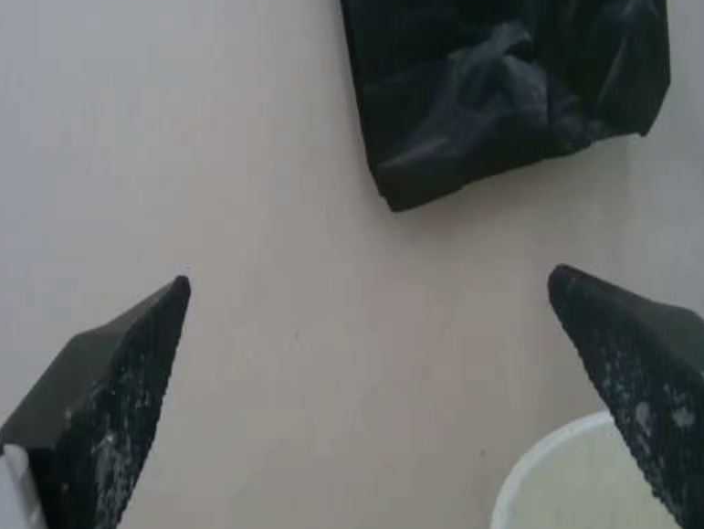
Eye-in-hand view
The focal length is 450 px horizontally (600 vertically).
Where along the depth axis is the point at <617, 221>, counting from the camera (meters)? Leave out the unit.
0.510

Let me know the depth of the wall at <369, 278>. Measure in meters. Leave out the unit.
0.496

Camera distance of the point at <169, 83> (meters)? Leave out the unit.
0.438

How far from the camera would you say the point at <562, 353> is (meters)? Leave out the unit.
0.535

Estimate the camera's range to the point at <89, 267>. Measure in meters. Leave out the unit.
0.462

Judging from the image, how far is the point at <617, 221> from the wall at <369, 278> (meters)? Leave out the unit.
0.285

